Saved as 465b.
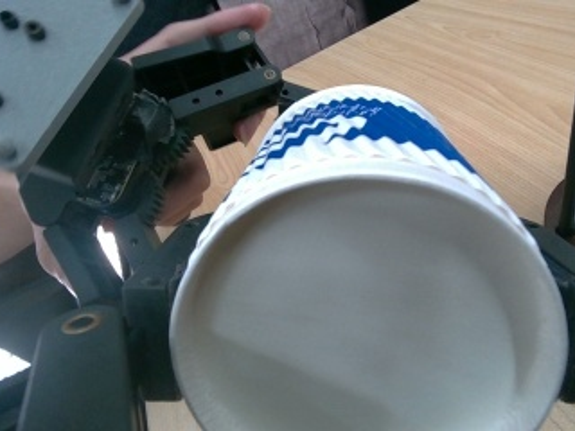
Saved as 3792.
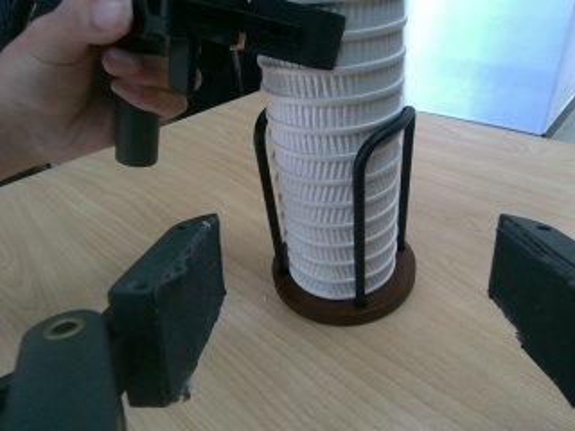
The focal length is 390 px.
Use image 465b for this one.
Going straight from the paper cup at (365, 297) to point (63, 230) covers 0.128 m.
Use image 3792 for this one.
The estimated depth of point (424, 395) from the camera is 0.210 m.
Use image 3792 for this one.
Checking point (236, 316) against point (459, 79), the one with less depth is point (236, 316).
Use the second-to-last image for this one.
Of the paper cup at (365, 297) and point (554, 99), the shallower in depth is the paper cup at (365, 297).
